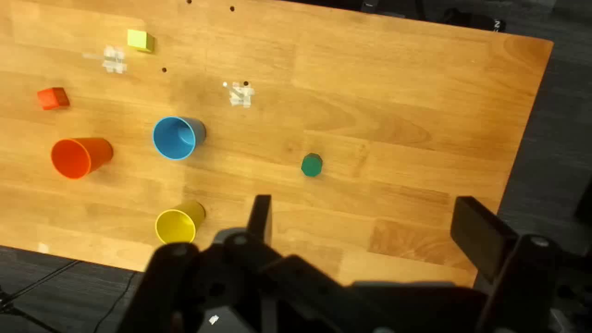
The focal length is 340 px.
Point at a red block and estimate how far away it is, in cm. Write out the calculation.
Position in the image: (52, 97)
Edge pixels: (51, 87), (54, 110)
Size in the image = √((54 − 51)² + (110 − 87)²) = 23 px
Physical size ≈ 4.2 cm
Depth = focal length × physical size / size in the image = 340 × 4.2 / 23 = 62.1 cm
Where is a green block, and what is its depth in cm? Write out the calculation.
Position in the image: (311, 165)
Edge pixels: (310, 177), (313, 153)
Size in the image = √((313 − 310)² + (177 − 153)²) = 24 px
Physical size ≈ 4.6 cm
Depth = focal length × physical size / size in the image = 340 × 4.6 / 24 = 65.2 cm
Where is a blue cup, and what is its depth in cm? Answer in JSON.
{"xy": [178, 138], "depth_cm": 66.9}
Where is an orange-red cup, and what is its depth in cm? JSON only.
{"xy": [78, 157], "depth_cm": 67.3}
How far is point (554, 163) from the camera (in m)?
1.359
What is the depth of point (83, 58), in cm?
65.6
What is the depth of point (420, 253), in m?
0.699
